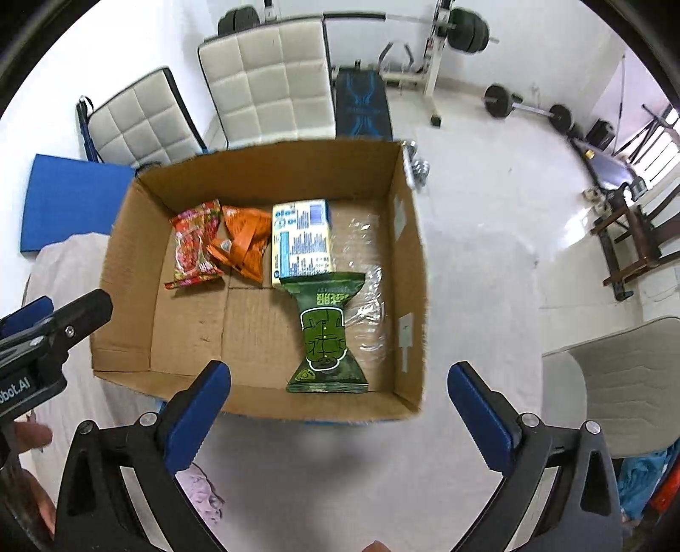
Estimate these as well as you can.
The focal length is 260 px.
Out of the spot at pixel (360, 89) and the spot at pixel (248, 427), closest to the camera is the spot at pixel (248, 427).
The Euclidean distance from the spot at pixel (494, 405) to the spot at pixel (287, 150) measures 26.5 centimeters.
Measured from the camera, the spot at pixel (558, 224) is 110.6 centimeters away.
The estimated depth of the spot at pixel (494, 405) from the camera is 7.0 centimeters.
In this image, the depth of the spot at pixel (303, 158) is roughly 24.8 centimeters.
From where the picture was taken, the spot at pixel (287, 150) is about 23.5 centimeters away.
